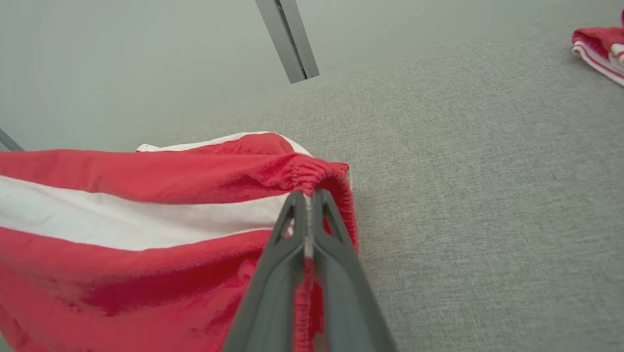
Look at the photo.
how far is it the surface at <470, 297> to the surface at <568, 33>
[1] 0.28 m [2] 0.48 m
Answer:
1
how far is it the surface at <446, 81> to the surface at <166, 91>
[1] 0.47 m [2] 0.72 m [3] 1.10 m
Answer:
2
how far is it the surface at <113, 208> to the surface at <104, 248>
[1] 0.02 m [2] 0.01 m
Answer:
1
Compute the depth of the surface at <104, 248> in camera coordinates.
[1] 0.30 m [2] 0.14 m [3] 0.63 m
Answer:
2
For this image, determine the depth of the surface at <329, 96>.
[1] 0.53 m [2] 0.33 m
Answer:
2
